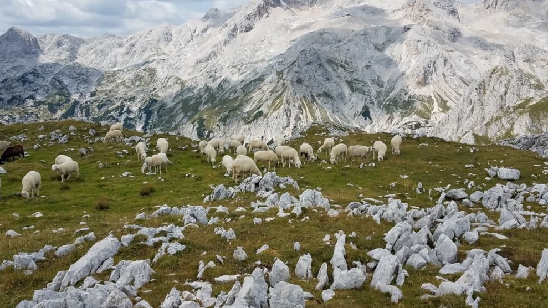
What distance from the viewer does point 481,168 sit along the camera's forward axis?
46.7m

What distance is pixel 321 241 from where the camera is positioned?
767 inches

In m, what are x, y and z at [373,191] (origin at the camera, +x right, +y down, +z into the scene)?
(9.45, 3.56, 37.24)

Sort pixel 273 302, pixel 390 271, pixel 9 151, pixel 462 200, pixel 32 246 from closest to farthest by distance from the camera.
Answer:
1. pixel 273 302
2. pixel 390 271
3. pixel 32 246
4. pixel 462 200
5. pixel 9 151

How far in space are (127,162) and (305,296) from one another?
42332mm

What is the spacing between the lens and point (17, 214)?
29.5 m

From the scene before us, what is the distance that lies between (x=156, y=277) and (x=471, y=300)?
11978 mm

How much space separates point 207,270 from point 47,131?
6508 cm

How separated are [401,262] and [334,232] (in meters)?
4.25

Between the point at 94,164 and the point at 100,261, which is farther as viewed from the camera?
the point at 94,164

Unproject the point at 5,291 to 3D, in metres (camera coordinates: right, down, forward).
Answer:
(-11.01, 5.62, 15.26)

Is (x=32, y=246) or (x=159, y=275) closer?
(x=159, y=275)

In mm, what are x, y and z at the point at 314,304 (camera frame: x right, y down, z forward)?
(1384, 5230, 13554)

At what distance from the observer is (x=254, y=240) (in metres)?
19.9

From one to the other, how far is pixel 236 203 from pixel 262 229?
766 cm

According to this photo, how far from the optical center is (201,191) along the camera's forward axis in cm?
3658

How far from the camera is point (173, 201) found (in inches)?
1288

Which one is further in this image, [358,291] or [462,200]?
[462,200]

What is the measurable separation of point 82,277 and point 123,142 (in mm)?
50532

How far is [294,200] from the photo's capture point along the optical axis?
90.5 feet

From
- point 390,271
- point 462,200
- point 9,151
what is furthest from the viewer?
point 9,151

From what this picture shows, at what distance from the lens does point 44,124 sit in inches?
2803

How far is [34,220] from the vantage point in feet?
90.2
